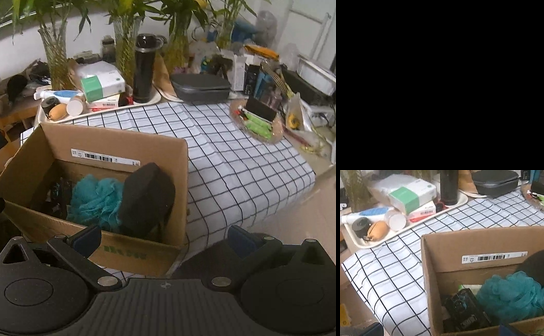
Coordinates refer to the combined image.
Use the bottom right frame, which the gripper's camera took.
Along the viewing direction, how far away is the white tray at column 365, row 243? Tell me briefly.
Approximately 51.3 cm.
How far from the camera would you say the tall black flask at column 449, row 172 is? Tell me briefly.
56.4 cm from the camera.
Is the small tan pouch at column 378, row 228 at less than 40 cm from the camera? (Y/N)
N
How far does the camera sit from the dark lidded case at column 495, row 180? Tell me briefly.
63.5 cm or so.
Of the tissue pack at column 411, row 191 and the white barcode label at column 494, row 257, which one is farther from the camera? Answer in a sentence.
The farther one is the tissue pack.
